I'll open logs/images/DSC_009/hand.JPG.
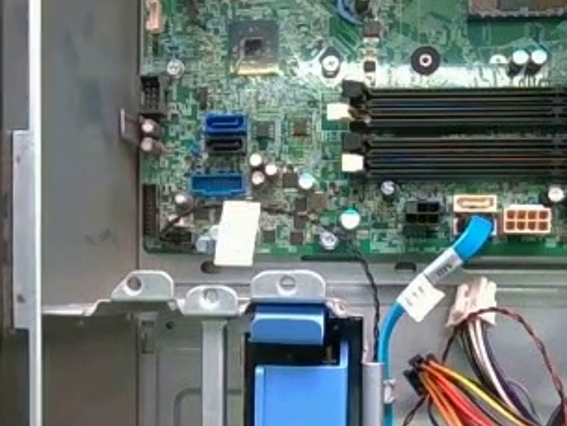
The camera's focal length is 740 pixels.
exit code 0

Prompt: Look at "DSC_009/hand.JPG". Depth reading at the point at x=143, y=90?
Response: The distance between the lens and the point at x=143, y=90 is 32.0 centimetres.

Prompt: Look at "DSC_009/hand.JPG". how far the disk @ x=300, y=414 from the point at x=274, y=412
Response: Between the disk @ x=300, y=414 and the point at x=274, y=412, the distance is 0.6 centimetres.

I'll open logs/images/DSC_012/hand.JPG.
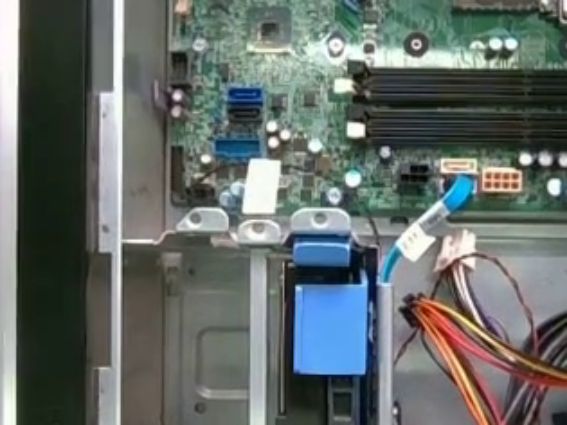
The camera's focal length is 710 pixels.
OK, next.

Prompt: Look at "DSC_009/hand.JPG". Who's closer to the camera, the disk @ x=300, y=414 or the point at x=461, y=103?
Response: Checking the disk @ x=300, y=414 against the point at x=461, y=103, the one with less depth is the disk @ x=300, y=414.

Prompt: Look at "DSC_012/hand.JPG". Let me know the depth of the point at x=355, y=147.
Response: The z-distance from the camera to the point at x=355, y=147 is 34.7 centimetres.

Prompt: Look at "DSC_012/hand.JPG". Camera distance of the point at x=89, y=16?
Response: The depth of the point at x=89, y=16 is 20.2 centimetres.

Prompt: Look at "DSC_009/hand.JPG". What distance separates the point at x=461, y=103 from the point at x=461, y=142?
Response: The actual distance between the point at x=461, y=103 and the point at x=461, y=142 is close to 1.6 centimetres.

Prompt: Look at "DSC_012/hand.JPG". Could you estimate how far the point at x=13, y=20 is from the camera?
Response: Looking through the camera, the point at x=13, y=20 is about 38.5 centimetres away.

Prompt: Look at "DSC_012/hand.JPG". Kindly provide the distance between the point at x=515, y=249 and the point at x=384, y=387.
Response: Straight-line distance, the point at x=515, y=249 to the point at x=384, y=387: 16.5 centimetres.

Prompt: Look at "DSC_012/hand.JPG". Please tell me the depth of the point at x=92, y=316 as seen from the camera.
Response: The camera sees the point at x=92, y=316 at a depth of 19.6 centimetres.

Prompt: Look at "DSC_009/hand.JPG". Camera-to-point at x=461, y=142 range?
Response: From the lens, the point at x=461, y=142 is about 30.3 centimetres away.

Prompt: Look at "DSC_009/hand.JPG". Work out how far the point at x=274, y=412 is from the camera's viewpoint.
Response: Seen from the camera, the point at x=274, y=412 lies at a depth of 16.6 centimetres.

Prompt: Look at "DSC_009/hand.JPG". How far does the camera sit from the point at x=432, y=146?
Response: The point at x=432, y=146 lies at roughly 30.4 centimetres from the camera.

